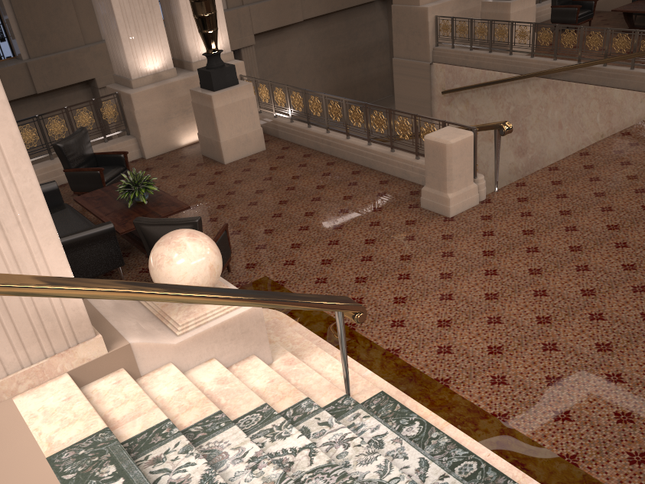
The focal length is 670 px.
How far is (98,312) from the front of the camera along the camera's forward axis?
4.47 meters

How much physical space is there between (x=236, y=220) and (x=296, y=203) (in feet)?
2.49

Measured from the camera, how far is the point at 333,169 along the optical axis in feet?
29.7

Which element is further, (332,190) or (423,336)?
(332,190)

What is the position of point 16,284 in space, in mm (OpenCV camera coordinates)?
(-1353, 187, 2942)

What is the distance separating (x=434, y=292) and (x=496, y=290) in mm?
531

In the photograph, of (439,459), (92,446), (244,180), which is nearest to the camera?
(92,446)

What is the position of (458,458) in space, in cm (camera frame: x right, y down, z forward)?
(83, 131, 399)

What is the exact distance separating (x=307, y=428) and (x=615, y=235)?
4044 mm

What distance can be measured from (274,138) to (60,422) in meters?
7.50

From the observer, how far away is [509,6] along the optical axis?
1234cm

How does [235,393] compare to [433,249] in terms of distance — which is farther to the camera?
[433,249]

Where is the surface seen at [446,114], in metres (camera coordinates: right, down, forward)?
(2.38, -2.42, 13.51)

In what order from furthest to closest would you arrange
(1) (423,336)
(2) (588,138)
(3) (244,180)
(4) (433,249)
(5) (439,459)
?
(2) (588,138) → (3) (244,180) → (4) (433,249) → (1) (423,336) → (5) (439,459)

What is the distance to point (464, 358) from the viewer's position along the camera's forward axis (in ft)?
16.8

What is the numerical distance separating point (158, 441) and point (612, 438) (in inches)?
111

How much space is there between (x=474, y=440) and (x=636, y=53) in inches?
296

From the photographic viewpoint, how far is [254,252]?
23.5ft

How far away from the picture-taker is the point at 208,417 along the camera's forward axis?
376 cm

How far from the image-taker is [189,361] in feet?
14.4

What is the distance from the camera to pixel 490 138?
12796 mm

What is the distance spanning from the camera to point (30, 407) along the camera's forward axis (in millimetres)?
3614

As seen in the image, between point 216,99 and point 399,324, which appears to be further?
point 216,99
